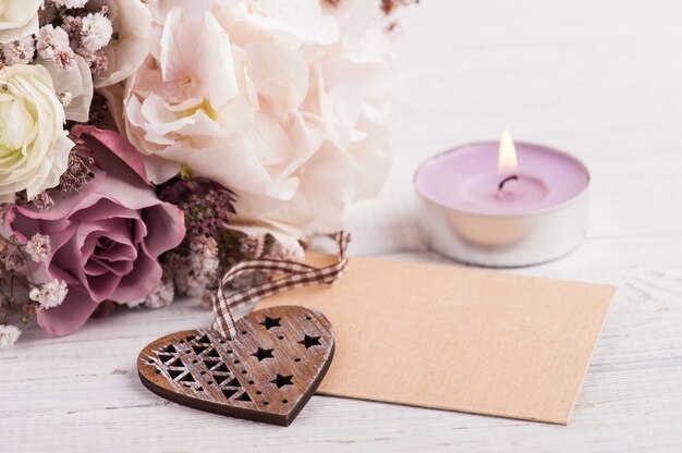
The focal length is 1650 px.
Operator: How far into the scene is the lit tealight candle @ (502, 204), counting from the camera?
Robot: It's 36.7 cm away.
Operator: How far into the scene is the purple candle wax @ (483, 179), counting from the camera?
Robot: It's 37.9 cm away.
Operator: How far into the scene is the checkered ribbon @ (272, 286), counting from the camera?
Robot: It's 35.3 cm away.
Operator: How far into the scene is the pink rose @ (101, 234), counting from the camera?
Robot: It's 33.3 cm away.
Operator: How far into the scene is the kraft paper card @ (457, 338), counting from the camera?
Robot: It's 33.3 cm away.
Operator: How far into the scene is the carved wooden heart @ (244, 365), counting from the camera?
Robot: It's 32.1 cm away.
